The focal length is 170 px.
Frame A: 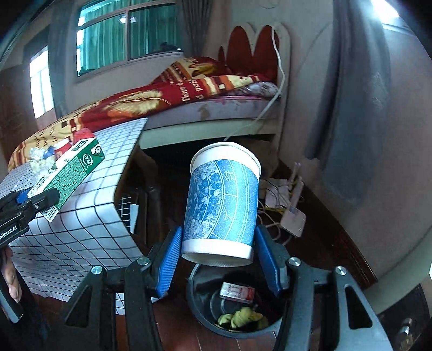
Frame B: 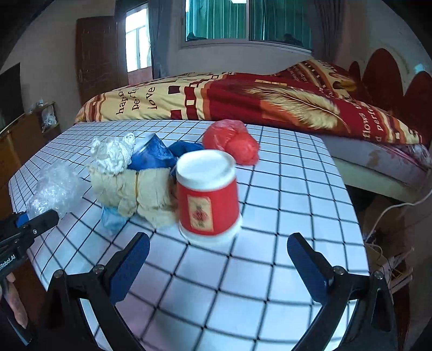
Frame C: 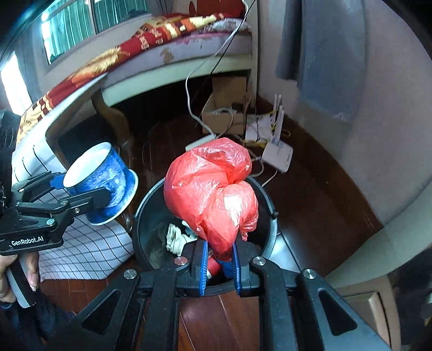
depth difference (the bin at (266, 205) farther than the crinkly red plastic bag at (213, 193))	167 mm.
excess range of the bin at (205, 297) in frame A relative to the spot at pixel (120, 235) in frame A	199 mm.
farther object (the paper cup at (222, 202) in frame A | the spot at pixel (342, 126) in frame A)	The spot at pixel (342, 126) in frame A.
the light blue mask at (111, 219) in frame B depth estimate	168 mm.
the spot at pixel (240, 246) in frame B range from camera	163 mm.
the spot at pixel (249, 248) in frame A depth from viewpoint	98 mm.
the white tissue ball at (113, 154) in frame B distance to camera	149 mm.
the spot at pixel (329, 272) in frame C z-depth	363 mm.
